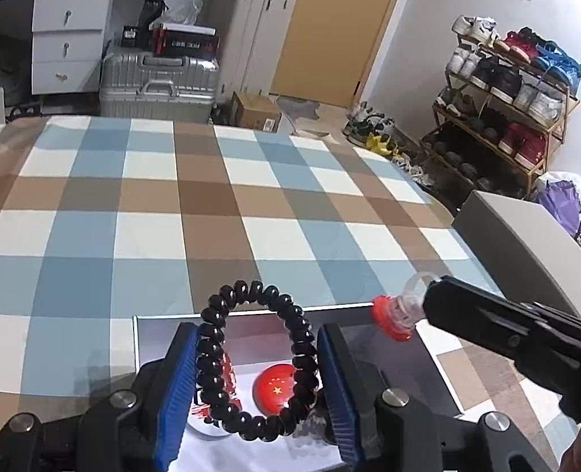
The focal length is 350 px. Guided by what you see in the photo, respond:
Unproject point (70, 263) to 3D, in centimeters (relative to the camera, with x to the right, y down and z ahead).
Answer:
(-17.9, 2.2, 24.5)

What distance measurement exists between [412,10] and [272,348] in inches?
98.98

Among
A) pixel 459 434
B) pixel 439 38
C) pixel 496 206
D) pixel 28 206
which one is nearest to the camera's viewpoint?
pixel 459 434

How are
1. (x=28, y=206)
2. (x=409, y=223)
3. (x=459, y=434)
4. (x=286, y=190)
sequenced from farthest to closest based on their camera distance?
(x=409, y=223) → (x=286, y=190) → (x=28, y=206) → (x=459, y=434)

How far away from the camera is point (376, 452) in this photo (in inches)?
2.54

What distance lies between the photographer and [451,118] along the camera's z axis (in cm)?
152.7

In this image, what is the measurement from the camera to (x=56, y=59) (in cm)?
113.0

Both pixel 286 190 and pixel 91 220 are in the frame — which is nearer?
pixel 91 220

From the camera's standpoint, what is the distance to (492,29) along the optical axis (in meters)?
1.243

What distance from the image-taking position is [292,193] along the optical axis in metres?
0.431

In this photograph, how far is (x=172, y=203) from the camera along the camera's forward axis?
0.346 meters

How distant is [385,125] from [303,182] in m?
1.743

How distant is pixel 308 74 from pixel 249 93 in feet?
2.668

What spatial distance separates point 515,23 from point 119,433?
6.846ft

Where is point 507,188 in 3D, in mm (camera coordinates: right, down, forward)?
(988, -219, 1356)

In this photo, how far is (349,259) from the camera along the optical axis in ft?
1.196

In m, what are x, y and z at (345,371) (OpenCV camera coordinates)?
(0.016, 0.037, 0.091)

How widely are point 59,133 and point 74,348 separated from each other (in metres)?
0.333

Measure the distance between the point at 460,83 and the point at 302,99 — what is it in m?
1.113

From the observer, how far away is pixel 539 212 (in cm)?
63.7

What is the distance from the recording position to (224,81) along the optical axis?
4.892 feet

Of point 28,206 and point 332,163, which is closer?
point 28,206

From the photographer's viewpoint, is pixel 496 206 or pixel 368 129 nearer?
pixel 496 206
